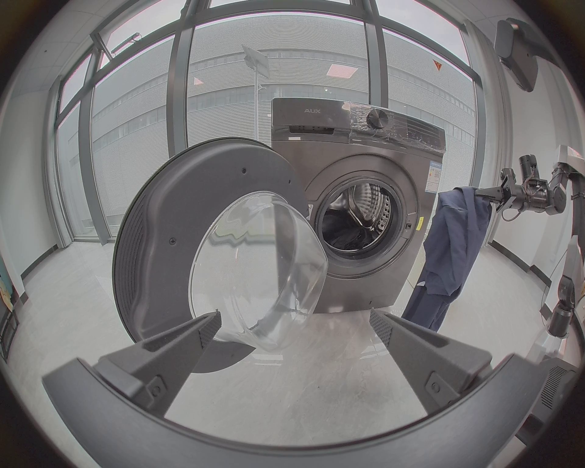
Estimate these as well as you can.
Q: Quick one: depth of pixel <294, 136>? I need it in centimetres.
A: Roughly 38.3 centimetres.
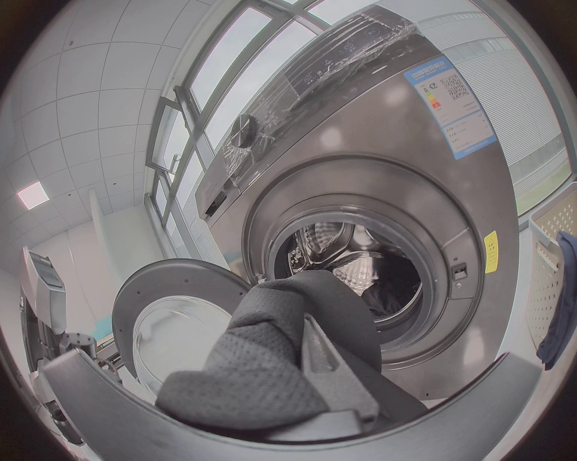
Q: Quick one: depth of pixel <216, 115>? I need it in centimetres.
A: Roughly 129.5 centimetres.
